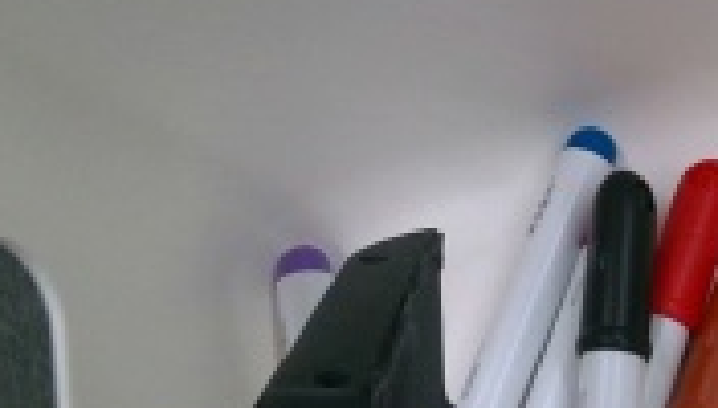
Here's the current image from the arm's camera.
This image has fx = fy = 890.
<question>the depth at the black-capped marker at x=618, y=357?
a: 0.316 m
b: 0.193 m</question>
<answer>b</answer>
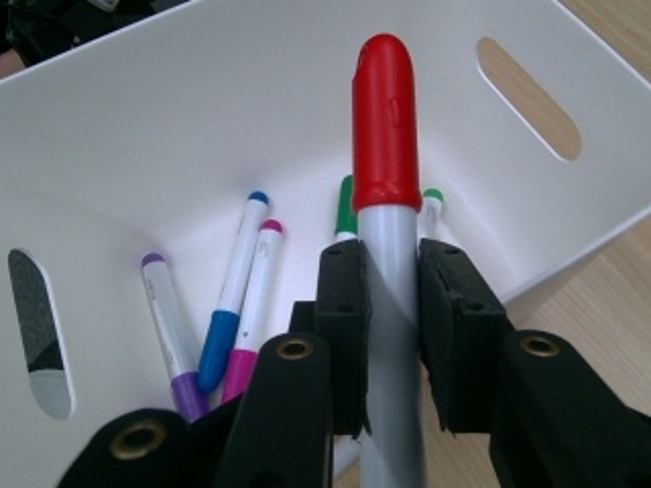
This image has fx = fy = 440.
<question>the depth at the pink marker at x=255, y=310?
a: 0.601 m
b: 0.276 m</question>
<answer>b</answer>
